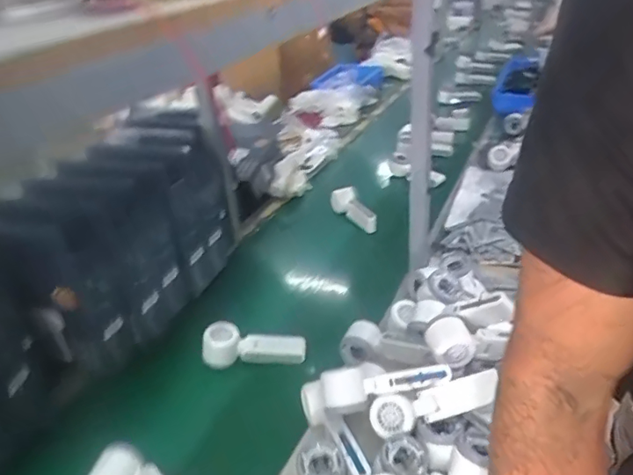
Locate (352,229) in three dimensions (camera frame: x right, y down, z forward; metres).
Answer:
(0.101, -0.024, 1.452)

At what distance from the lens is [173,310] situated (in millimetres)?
941

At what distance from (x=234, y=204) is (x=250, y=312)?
0.27m

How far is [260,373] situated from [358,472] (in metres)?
0.28

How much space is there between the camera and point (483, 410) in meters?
0.64

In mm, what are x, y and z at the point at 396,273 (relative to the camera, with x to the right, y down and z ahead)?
(248, 110, 1576)

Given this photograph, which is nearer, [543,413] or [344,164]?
[543,413]

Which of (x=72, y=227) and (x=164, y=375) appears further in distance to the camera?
(x=164, y=375)

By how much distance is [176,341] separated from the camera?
0.91 m

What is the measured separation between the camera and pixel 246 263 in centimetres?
123.3

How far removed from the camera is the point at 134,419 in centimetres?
76.5

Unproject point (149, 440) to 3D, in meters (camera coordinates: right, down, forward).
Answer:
(-0.241, 0.294, 0.747)

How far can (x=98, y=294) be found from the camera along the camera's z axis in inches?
31.99

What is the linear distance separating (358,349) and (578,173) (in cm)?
56.2

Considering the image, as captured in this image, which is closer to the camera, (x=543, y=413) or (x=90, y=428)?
(x=543, y=413)

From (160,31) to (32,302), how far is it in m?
0.60

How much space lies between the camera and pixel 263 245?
1.28 metres

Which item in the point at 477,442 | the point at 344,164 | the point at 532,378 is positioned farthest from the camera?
the point at 344,164

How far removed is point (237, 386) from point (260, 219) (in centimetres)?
54.2

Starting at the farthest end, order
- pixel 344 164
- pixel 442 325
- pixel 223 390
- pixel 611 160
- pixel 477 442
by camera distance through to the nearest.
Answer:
pixel 344 164 > pixel 223 390 > pixel 442 325 > pixel 477 442 > pixel 611 160

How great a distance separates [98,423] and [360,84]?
68.72 inches

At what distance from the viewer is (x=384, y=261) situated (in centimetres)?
154.1

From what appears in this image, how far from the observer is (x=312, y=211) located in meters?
1.39
